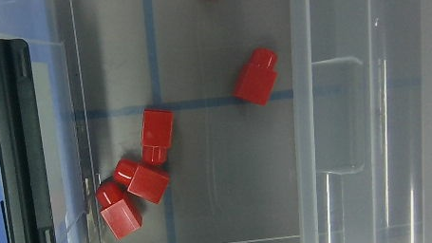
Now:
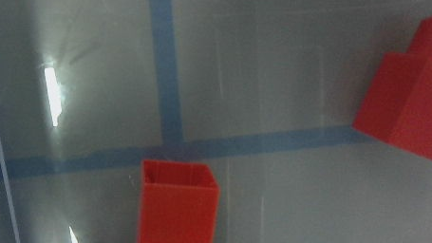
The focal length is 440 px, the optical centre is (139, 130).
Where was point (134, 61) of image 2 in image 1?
[140, 68]
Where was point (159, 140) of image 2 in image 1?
[151, 102]
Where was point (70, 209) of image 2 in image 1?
[113, 133]
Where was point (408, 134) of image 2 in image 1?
[245, 92]
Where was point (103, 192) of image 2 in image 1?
[127, 125]
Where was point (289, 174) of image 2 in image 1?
[208, 117]
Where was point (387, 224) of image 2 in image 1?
[254, 141]
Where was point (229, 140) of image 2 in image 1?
[181, 102]
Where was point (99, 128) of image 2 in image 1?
[126, 96]
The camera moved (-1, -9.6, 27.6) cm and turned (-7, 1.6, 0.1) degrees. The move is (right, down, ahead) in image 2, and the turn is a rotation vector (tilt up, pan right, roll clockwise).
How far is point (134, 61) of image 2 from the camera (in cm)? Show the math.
Match in image 1: (140, 68)
Lens distortion: small
Without the rotation = (140, 68) rotated by (7, -1.6, -0.1) degrees = (127, 12)
Disparity in y = 12 - 61 = -49 px
Pixels from centre = 12 - 130 = -118 px
Depth = (focal length * move down - pixels from centre * move ahead) / disparity = (440 * (-9.6) - (-118) * 27.6) / (-49) = (-4224 - (-3256.8)) / (-49) = -967.2 / (-49) = 19.7 cm
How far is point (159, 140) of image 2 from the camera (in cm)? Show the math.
Match in image 1: (151, 102)
Lens distortion: small
Without the rotation = (151, 102) rotated by (7, -1.6, -0.1) degrees = (139, 47)
Disparity in y = 47 - 140 = -93 px
Pixels from centre = 47 - 130 = -83 px
Depth = (focal length * move down - pixels from centre * move ahead) / disparity = (440 * (-9.6) - (-83) * 27.6) / (-93) = (-4224 - (-2290.8)) / (-93) = -1933.2 / (-93) = 20.8 cm
